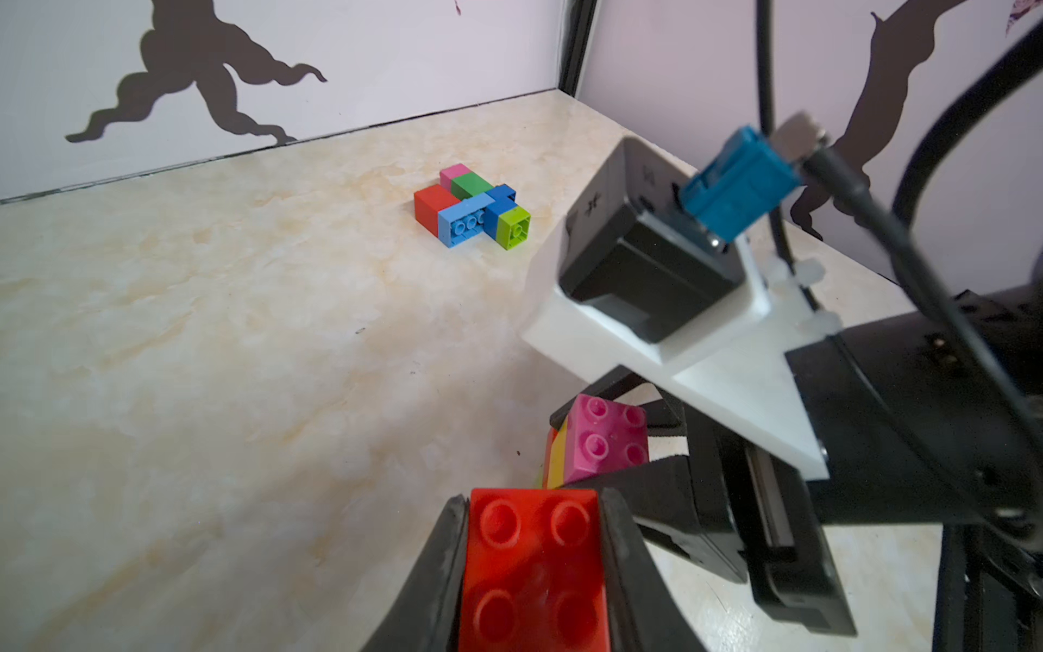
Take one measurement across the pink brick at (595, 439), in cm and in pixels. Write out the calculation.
Physical size: about 3.3 cm
Opposite edges: (567, 438), (647, 441)
Apparent size = sqrt((647 - 567)^2 + (441 - 438)^2) = 80 px
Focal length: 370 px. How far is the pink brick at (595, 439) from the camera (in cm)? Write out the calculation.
Depth = focal length * physical size / apparent size = 370 * 3.3 / 80 = 15.3 cm
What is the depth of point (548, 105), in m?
0.671
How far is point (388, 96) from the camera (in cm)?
55.2
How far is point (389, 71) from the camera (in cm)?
53.7
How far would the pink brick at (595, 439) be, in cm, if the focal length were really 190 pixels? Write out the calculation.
Depth = focal length * physical size / apparent size = 190 * 3.3 / 80 = 7.8 cm
